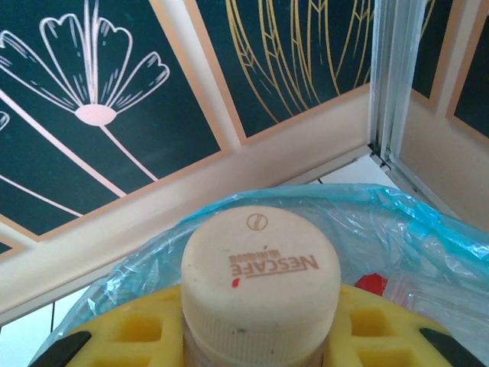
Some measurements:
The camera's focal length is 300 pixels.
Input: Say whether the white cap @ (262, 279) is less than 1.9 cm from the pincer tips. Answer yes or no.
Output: no
